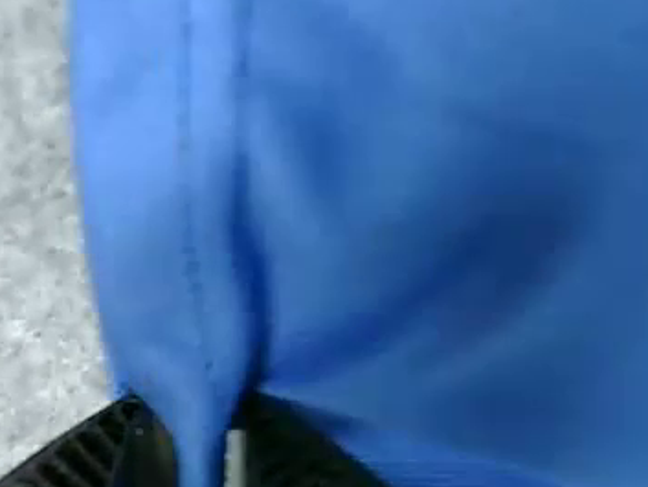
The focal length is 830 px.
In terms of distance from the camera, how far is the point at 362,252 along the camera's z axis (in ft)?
0.339

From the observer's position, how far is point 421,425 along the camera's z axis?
117mm

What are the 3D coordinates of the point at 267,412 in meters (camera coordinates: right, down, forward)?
(-0.008, 0.023, 0.113)

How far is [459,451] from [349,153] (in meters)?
0.047

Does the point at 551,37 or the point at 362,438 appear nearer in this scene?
the point at 551,37

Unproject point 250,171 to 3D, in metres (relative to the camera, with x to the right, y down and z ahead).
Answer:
(-0.009, -0.008, 0.098)

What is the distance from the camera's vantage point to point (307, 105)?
0.313ft

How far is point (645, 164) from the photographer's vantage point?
102 millimetres

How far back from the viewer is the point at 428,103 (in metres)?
0.097

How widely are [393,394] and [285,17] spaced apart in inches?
2.05

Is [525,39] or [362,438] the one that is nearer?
[525,39]

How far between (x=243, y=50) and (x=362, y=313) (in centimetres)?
3.7

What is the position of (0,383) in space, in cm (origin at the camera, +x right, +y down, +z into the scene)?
(-4.5, 1.9, 11.1)

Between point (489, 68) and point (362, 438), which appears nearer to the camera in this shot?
point (489, 68)

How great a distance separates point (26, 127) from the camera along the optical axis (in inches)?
3.77

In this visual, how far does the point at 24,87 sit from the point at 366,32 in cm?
3.9

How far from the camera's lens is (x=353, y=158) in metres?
0.099

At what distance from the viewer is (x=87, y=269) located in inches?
4.11

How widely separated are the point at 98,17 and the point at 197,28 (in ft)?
0.035

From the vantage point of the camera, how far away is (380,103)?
3.79 inches
